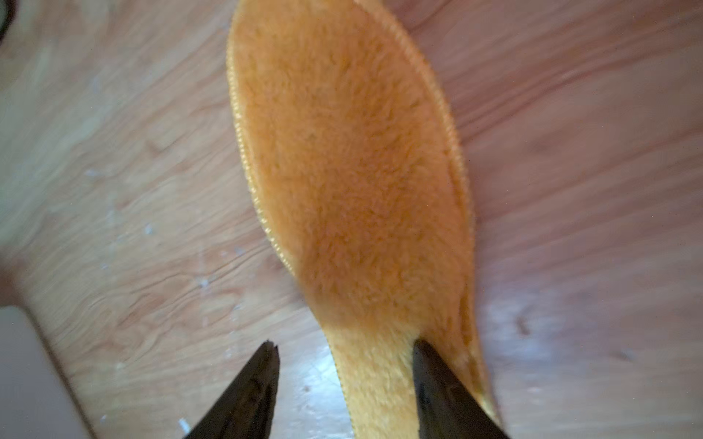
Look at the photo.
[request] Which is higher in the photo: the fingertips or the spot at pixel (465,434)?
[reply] the fingertips
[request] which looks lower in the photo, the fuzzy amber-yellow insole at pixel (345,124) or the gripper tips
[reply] the gripper tips
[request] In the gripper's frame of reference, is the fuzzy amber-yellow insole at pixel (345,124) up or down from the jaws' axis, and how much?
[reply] up: 3.0 inches
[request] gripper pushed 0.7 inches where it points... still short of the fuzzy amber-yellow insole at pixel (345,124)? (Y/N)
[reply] Y
